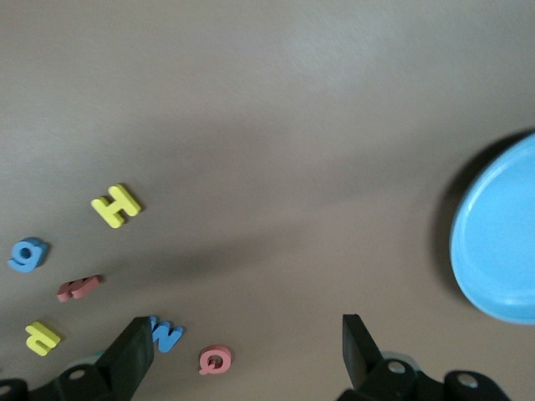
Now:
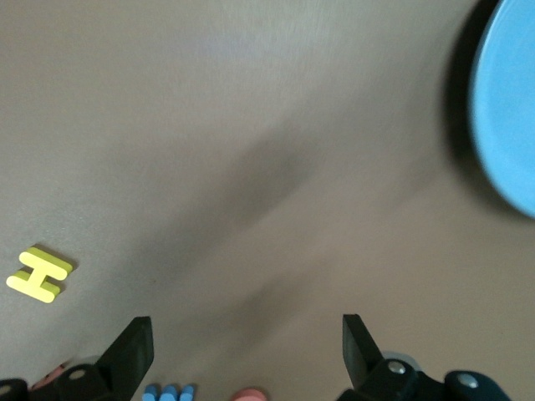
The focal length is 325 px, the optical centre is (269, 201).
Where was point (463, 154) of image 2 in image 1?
[441, 240]
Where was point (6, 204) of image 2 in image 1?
[117, 148]
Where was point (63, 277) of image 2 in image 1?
[133, 215]
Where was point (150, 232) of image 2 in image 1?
[206, 207]
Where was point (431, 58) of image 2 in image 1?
[446, 167]
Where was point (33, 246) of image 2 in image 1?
[120, 183]
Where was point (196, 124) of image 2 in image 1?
[272, 147]
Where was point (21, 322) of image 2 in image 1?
[85, 233]
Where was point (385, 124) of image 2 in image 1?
[397, 199]
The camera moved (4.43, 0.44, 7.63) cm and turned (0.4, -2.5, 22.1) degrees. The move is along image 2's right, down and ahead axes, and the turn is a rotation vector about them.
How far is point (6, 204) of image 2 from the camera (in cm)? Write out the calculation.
In image 1: (117, 148)
Lens distortion: small
With the camera's turn undone = (117, 148) rotated by (-0.4, 2.5, -22.1) degrees = (126, 208)
Disparity in x = 126 − 6 = 120 px
Pixels from centre = 126 − 269 = -143 px
Depth = (focal length × move right − pixels from centre × move ahead) ÷ disparity = (325 × 4.43 − (-143) × 7.63) ÷ 120 = (1439.75 − (-1091.09)) ÷ 120 = 2530.84 ÷ 120 = 21.1 cm
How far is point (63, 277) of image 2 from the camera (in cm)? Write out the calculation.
In image 1: (133, 215)
Lens distortion: small
With the camera's turn undone = (133, 215) rotated by (-0.4, 2.5, -22.1) degrees = (164, 264)
Disparity in x = 164 − 63 = 101 px
Pixels from centre = 164 − 269 = -105 px
Depth = (focal length × move right − pixels from centre × move ahead) ÷ disparity = (325 × 4.43 − (-105) × 7.63) ÷ 101 = (1439.75 − (-801.15)) ÷ 101 = 2240.9 ÷ 101 = 22.2 cm
